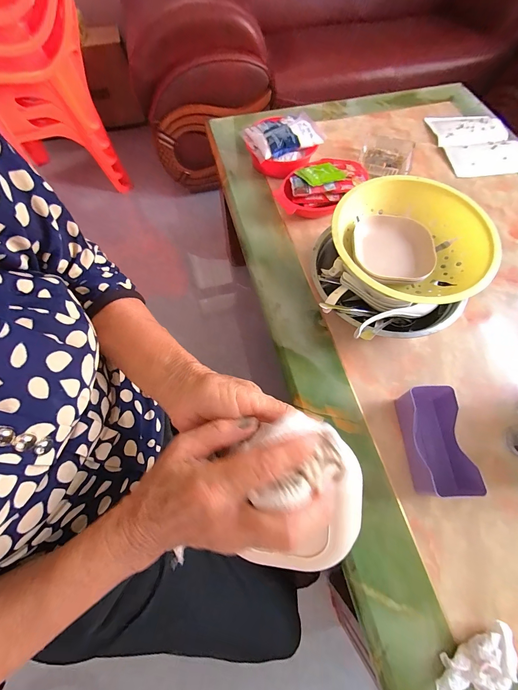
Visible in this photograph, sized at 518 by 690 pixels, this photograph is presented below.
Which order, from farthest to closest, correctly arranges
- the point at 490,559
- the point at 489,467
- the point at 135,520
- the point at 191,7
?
the point at 191,7
the point at 489,467
the point at 490,559
the point at 135,520

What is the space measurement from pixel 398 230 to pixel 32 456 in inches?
22.67

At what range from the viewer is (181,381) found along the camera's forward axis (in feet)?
0.79

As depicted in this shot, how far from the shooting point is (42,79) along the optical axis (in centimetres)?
97.8

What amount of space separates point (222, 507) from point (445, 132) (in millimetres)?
1026

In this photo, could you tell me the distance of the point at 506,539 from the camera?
401 mm

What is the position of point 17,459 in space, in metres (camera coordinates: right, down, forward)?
(-0.155, 0.074, 0.189)

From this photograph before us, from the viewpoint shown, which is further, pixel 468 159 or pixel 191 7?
pixel 191 7

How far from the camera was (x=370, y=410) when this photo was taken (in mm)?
467

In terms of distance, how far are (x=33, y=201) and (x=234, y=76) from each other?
1.29 m

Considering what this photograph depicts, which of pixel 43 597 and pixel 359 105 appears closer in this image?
pixel 43 597

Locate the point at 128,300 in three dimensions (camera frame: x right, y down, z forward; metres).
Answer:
(-0.125, -0.042, 0.280)

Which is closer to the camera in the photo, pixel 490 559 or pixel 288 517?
pixel 288 517

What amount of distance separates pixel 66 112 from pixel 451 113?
1.28m

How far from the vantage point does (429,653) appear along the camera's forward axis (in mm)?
353

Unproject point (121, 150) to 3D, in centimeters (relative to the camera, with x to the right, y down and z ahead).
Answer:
(-71.1, -100.7, 152.1)

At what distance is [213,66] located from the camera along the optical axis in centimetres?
114.3

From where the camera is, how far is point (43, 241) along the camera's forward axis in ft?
0.74

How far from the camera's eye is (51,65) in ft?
3.10

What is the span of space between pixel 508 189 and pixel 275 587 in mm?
945

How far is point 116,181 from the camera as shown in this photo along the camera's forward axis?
135.1 cm

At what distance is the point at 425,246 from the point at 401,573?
0.49m

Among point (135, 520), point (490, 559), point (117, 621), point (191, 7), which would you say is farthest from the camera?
point (191, 7)
